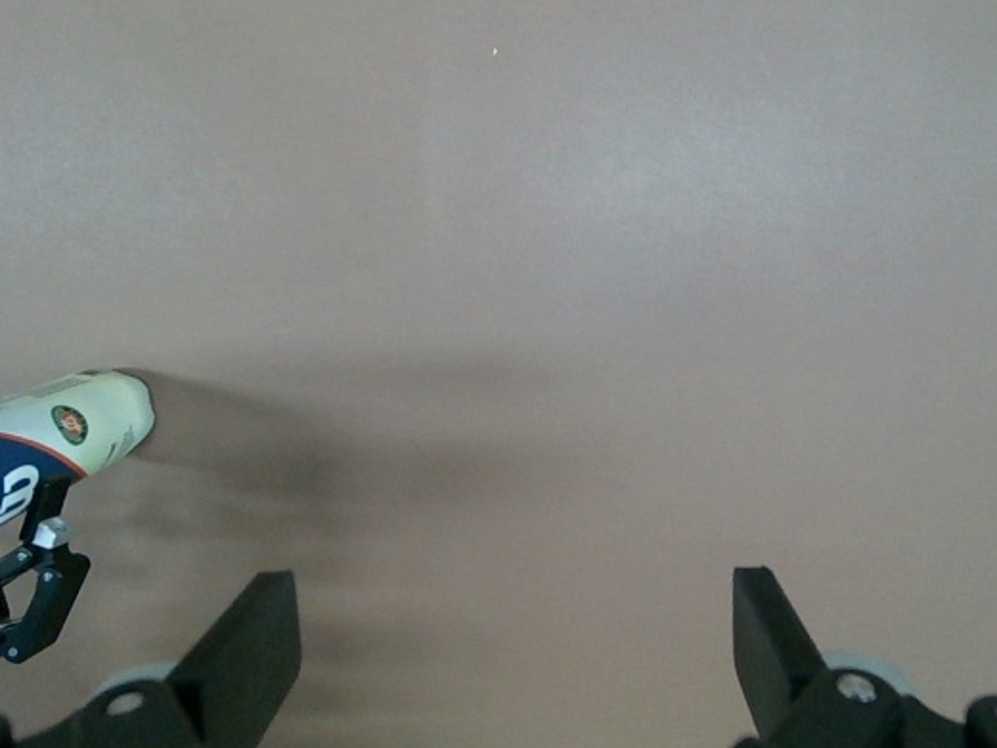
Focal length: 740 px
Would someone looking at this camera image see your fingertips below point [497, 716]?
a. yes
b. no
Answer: b
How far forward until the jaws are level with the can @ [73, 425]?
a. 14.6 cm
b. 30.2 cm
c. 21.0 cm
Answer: b
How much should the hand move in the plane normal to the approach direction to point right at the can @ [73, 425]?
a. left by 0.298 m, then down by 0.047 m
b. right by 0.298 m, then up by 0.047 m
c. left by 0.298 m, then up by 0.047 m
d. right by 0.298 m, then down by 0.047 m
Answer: a
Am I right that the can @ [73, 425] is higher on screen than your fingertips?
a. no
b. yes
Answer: b
